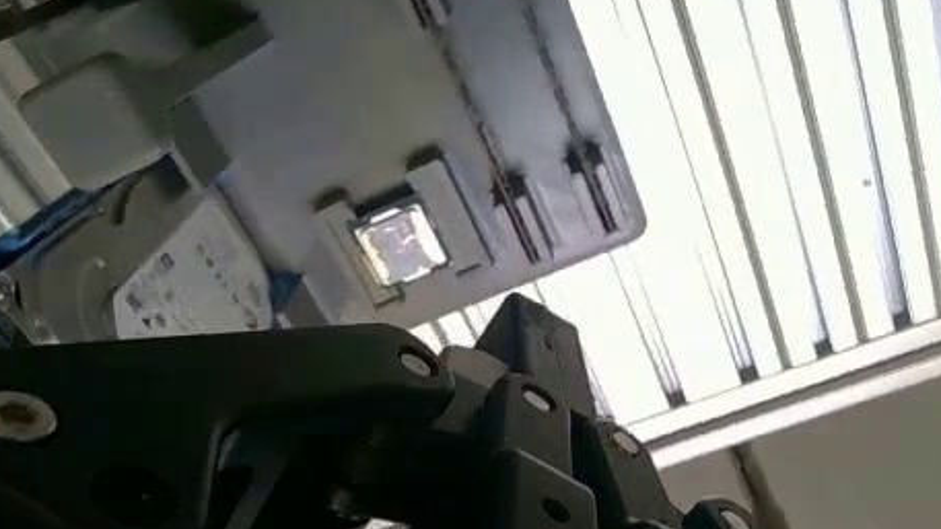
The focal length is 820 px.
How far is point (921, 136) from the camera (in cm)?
35.7
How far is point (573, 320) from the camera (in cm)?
40.6
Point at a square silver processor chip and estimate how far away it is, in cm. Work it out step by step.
Position in the image: (402, 245)
Opposite edges: (383, 210), (417, 278)
Apparent size = sqrt((417 - 383)^2 + (278 - 210)^2) = 76 px
Real size: about 3.4 cm
Distance from the camera = focal length * real size / apparent size = 820 * 3.4 / 76 = 36.7 cm
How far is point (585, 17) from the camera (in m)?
0.331
